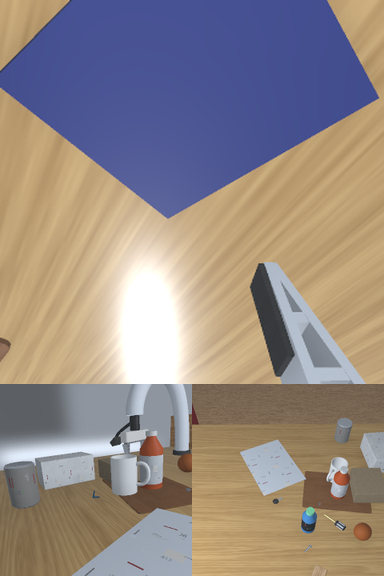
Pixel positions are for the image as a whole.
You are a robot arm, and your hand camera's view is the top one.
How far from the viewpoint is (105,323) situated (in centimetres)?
20.3

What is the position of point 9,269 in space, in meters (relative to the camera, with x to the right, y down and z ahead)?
(-0.083, 0.035, 0.159)

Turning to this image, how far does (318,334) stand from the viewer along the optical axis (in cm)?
10.3

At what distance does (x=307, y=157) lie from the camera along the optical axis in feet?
0.443

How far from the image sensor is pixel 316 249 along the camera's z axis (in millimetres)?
175

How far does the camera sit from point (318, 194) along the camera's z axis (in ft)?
0.490

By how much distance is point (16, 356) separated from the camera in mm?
220

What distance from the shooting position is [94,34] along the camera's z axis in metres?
0.088

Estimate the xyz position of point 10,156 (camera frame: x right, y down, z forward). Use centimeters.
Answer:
(-6.1, -1.2, 11.5)

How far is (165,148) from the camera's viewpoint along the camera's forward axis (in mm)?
118
